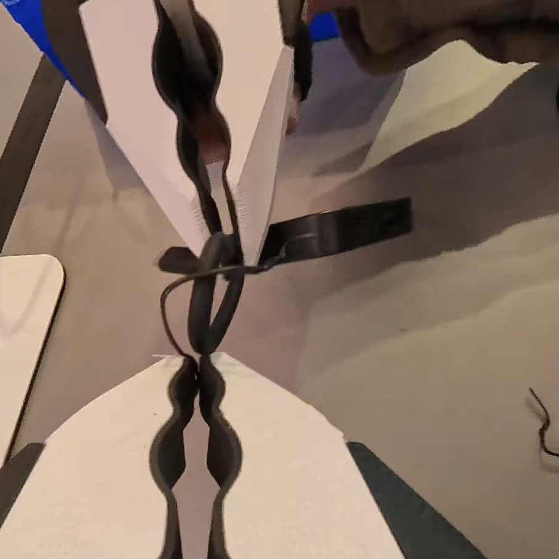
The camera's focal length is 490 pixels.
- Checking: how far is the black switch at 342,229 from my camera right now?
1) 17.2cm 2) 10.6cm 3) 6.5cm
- 1) 17.2cm
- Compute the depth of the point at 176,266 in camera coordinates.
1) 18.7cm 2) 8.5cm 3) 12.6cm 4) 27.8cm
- 1) 18.7cm
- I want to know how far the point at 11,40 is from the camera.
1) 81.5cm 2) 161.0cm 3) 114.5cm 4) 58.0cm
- 4) 58.0cm
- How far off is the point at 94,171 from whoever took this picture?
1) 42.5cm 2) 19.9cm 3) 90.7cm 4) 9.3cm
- 1) 42.5cm
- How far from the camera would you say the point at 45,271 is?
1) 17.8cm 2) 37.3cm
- 2) 37.3cm
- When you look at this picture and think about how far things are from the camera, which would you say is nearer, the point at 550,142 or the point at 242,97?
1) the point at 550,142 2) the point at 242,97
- 2) the point at 242,97
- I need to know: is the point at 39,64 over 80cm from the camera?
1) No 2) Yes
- 1) No
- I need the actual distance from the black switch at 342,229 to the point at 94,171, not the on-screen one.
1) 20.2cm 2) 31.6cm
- 2) 31.6cm
